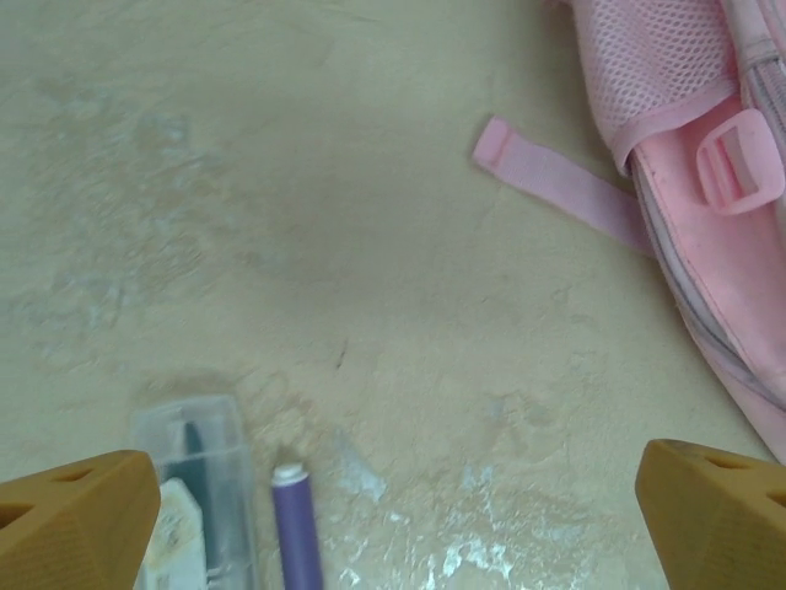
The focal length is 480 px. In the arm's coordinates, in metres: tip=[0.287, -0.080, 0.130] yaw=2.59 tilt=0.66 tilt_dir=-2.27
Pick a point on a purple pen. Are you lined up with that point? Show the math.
Purple pen: at (296, 535)
Spot straight below the gripper: (367, 426)
Offset right in the image ≈ -0.029 m
Offset up in the image ≈ -0.041 m
Image right, in the arm's axes = (cos(yaw), sin(yaw)) = (cos(2.59), sin(2.59)) = (-0.852, 0.524)
Image up, in the arm's axes = (-sin(yaw), cos(yaw)) = (-0.524, -0.852)
Move = offset right × image right + offset up × image up = -0.029 × (-0.852, 0.524) + (-0.041) × (-0.524, -0.852) = (0.046, 0.020) m
Target = tip + move = (0.287, -0.080) + (0.046, 0.020) = (0.333, -0.060) m
Length of the move = √(0.046² + 0.020²) = 0.050 m
Lined up (within 0.02 m)? 0.050 ≥ 0.02, so no
